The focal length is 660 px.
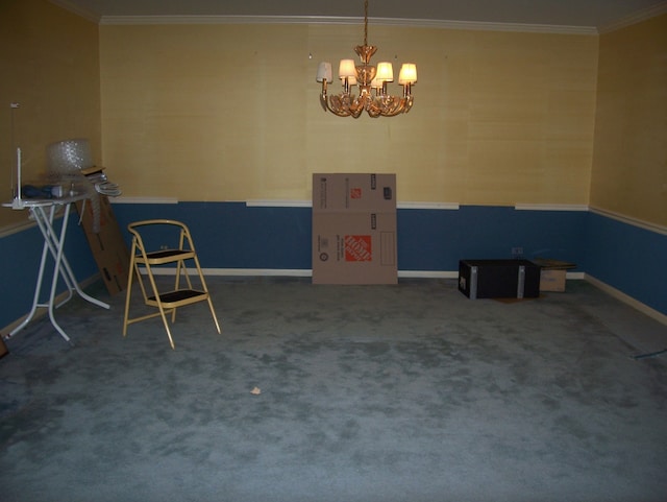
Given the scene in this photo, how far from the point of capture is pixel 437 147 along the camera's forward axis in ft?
22.1

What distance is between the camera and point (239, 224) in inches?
270

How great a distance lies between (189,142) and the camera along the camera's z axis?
6.71 metres

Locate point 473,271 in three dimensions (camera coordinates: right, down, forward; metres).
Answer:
(1.29, 0.19, 6.05)

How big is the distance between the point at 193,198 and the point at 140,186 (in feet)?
1.82

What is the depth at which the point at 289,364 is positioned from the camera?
14.5ft

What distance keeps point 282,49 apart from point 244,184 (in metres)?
1.40

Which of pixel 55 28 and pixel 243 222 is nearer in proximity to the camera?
pixel 55 28

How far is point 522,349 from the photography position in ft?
15.7

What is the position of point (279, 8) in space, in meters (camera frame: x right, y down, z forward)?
(-0.49, -2.19, 5.98)

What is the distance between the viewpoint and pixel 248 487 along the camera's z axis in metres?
2.96

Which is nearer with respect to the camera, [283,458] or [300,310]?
[283,458]

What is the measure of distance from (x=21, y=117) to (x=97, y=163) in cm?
155

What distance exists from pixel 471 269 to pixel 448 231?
35.9 inches

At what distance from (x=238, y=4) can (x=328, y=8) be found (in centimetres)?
81

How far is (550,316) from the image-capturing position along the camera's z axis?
5598mm

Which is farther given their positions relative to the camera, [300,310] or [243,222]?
[243,222]

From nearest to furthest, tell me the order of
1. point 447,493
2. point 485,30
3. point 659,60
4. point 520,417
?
1. point 447,493
2. point 520,417
3. point 659,60
4. point 485,30

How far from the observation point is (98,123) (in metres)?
6.62

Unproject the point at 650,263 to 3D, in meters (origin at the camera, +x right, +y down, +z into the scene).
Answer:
(2.73, 0.11, 5.67)

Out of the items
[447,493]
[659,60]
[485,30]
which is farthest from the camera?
[485,30]

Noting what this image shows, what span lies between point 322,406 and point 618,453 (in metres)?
1.58

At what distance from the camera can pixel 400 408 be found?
3.79m
